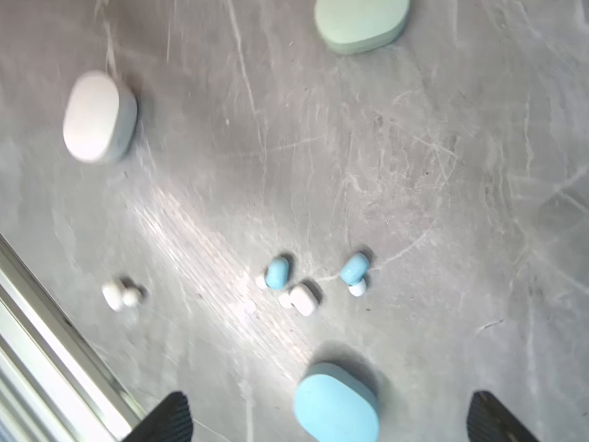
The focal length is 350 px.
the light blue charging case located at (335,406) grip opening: 59 mm
